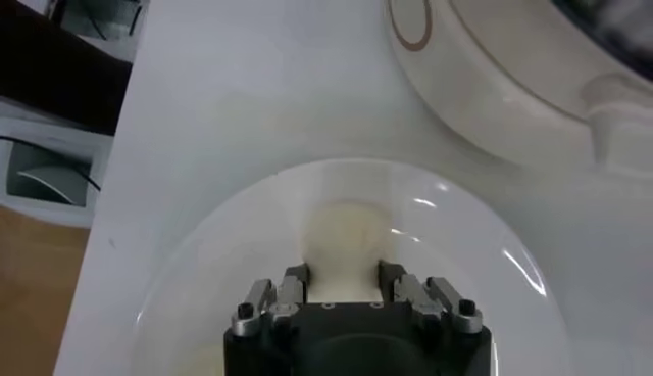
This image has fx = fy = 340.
farther object (pixel (90, 116) | pixel (283, 19)) = pixel (90, 116)
depth to pixel (113, 216) = 24.6 cm
pixel (369, 34) camera distance = 28.5 cm
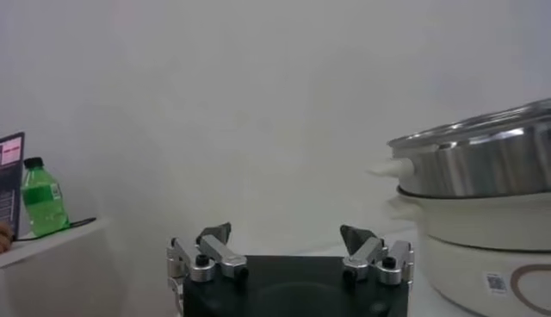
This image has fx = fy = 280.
farther object (pixel (445, 248) | the green bottle at (40, 197)) = the green bottle at (40, 197)
depth to pixel (362, 109) = 65.9 cm
pixel (54, 112) camera distance = 76.8 cm
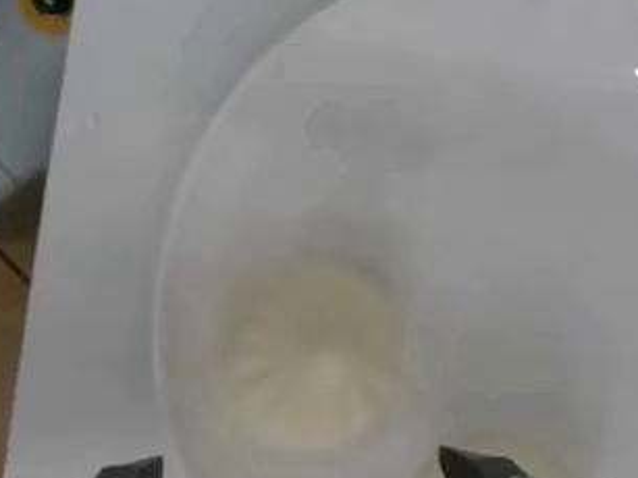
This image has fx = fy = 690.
depth to pixel (400, 391) = 30.4 cm
pixel (522, 443) camera distance = 31.0 cm
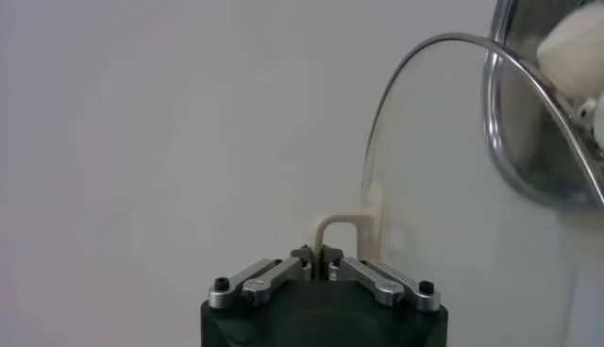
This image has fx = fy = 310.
depth to pixel (270, 160) = 47.9 cm
pixel (151, 90) camera distance = 49.4 cm
